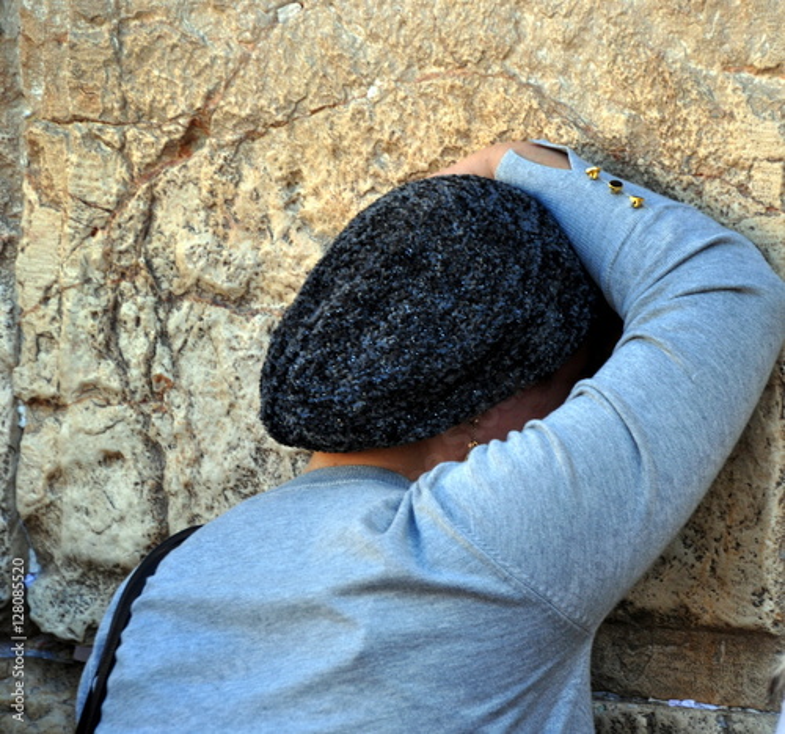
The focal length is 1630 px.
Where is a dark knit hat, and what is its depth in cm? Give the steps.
Position in the image: (424, 317)
Edge pixels: (261, 414), (562, 232)
Span in the image = √((562 - 261)² + (414 - 232)²) = 352 px
True span ≈ 26.0 cm
Depth = focal length · true span / span in the image = 1630 · 26.0 / 352 = 120.4 cm
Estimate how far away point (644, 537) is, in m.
1.128
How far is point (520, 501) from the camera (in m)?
1.105
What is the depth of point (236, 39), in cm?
146.8
